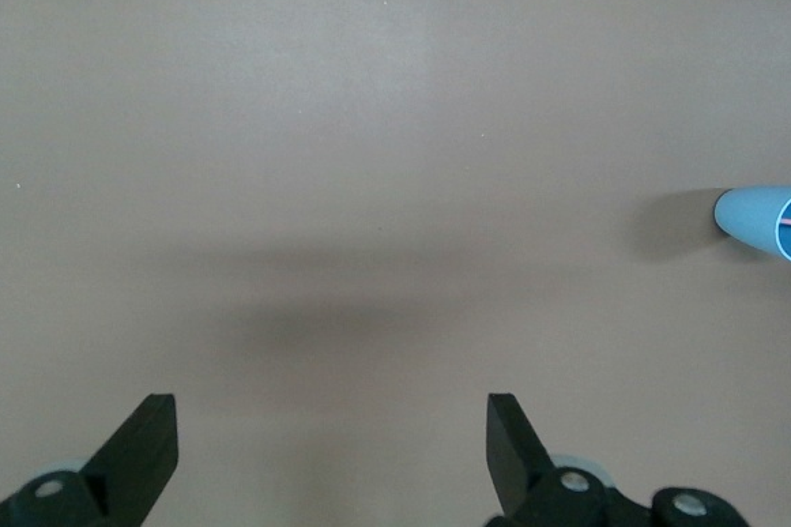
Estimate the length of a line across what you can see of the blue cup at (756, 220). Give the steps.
Physical size ~ 6.5 cm
Edges: (756, 187), (756, 247)
Size in pixels = 247 - 187 = 60 px
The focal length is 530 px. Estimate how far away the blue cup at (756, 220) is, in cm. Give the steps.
Depth = focal length * physical size / size in pixels = 530 * 6.5 / 60 = 57.4 cm
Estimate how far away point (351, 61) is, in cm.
55.8
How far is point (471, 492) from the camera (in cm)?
66.6
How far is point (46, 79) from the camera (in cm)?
54.1
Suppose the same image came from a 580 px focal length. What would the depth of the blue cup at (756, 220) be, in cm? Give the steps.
Depth = focal length * physical size / size in pixels = 580 * 6.5 / 60 = 62.8 cm
